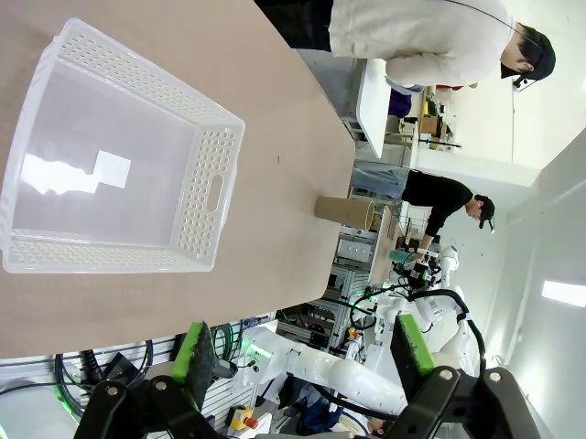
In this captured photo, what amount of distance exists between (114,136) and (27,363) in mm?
385

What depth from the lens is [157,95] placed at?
1.172 feet

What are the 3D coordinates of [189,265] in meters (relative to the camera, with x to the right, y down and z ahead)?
(-0.131, 0.054, 0.408)

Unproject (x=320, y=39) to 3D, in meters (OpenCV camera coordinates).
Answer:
(0.085, -0.571, 0.919)

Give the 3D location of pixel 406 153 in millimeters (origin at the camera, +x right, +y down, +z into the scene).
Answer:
(1255, -776, 3464)

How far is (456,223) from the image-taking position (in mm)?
4065

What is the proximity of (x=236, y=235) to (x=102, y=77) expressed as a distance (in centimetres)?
38.1

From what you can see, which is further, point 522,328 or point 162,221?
point 522,328

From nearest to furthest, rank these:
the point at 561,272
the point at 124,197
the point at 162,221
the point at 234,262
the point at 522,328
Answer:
the point at 124,197
the point at 162,221
the point at 234,262
the point at 561,272
the point at 522,328

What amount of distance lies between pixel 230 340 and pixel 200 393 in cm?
88.6

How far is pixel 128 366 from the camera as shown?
57.2 cm

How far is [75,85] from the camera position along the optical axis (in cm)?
27.5

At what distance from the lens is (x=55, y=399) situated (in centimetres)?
38.7

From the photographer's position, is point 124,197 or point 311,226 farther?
point 311,226

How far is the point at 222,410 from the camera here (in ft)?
3.128

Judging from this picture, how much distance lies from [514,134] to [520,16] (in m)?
1.414

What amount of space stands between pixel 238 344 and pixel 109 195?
76.1 centimetres

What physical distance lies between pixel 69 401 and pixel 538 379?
335.2cm

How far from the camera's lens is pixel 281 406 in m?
2.252

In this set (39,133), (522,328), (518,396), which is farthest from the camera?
(522,328)

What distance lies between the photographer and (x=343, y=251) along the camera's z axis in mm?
3010

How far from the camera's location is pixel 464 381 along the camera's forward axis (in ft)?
0.296

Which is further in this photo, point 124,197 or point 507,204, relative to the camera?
point 507,204
